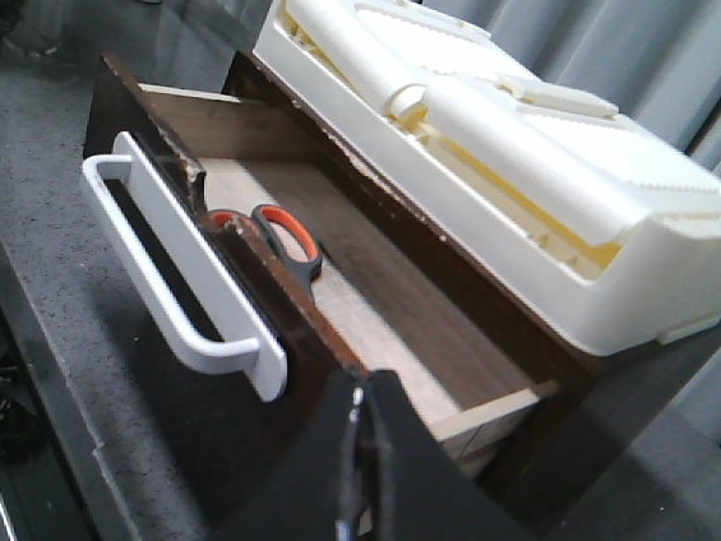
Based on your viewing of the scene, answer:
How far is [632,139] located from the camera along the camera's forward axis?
0.438 meters

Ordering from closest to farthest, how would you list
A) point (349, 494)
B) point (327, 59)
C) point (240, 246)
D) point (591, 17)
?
point (349, 494) → point (240, 246) → point (327, 59) → point (591, 17)

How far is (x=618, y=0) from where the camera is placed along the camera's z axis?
0.753 meters

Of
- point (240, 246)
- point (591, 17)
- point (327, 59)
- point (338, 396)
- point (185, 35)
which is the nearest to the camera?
point (338, 396)

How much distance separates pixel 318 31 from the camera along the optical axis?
0.412 m

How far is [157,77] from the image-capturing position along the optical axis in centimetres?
89.7

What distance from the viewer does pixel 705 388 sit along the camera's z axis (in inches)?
28.46

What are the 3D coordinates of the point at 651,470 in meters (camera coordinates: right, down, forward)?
(0.283, 0.193, 0.617)

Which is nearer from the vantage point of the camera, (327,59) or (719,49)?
(327,59)

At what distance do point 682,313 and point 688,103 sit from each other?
483mm

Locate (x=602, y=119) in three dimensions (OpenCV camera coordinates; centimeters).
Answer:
(17.7, -11.0, 45.2)

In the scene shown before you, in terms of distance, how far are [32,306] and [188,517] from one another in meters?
0.199

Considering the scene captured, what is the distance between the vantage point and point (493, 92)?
1.188 ft

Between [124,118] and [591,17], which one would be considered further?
[591,17]

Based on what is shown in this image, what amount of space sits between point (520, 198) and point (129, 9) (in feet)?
3.291

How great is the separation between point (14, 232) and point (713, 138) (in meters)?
0.718

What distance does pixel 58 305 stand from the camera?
0.473 meters

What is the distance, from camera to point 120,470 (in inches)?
15.28

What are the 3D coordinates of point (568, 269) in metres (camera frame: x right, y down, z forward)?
(0.099, 0.000, 0.298)

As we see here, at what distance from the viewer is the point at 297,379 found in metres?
0.268

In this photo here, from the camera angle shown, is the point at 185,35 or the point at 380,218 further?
the point at 185,35

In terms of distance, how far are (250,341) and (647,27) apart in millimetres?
707

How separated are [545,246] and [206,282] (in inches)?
6.61
